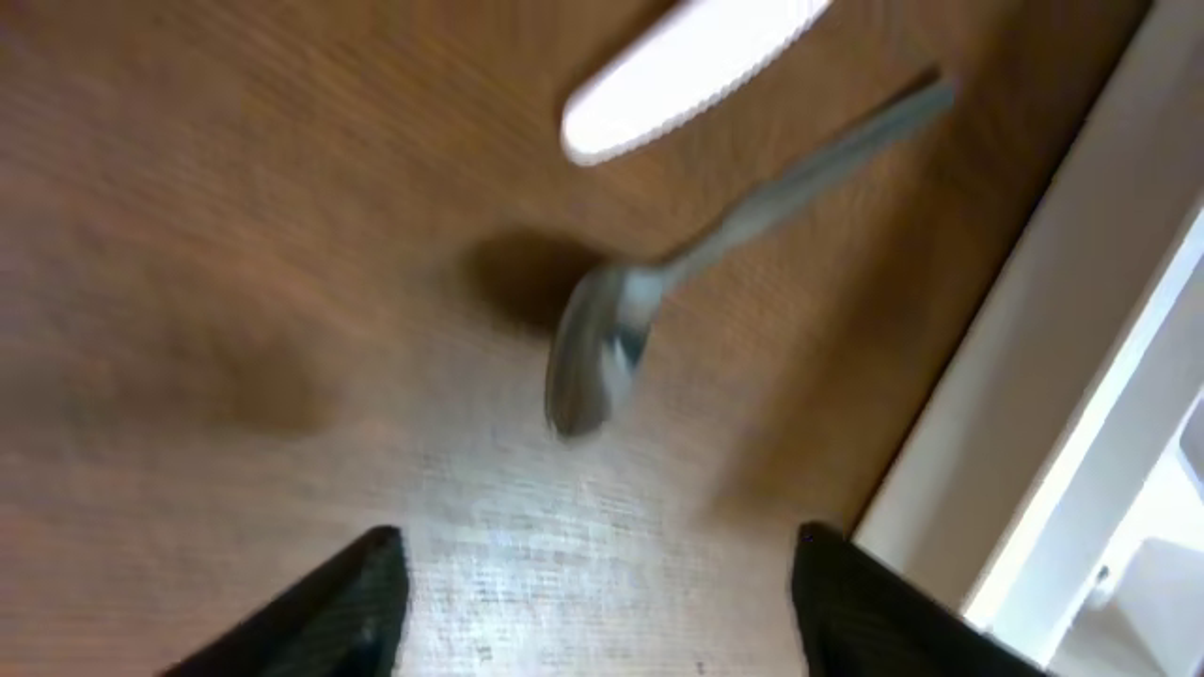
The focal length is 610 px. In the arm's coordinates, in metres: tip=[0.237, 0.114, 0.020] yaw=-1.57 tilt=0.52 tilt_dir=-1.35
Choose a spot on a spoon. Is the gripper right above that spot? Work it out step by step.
Spoon: pixel (599, 358)
Where the gripper would land: (512, 449)
Error right in the image ≈ 0.012 m
Error up in the image ≈ 0.024 m
Image right, in the arm's axes = (cos(yaw), sin(yaw)) = (cos(-1.57), sin(-1.57)) = (0.001, -1.000)
Image up, in the arm's axes = (-sin(yaw), cos(yaw)) = (1.000, 0.001)
Move = error right × image right + error up × image up = 0.012 × (0.001, -1.000) + 0.024 × (1.000, 0.001) = (0.024, -0.012) m
Target = tip + move = (0.237, 0.114) + (0.024, -0.012) = (0.261, 0.102) m
Distance to move = √(0.024² + (-0.012)²) = 0.027 m
Lined up (within 0.02 m)? 0.027 ≥ 0.02, so no
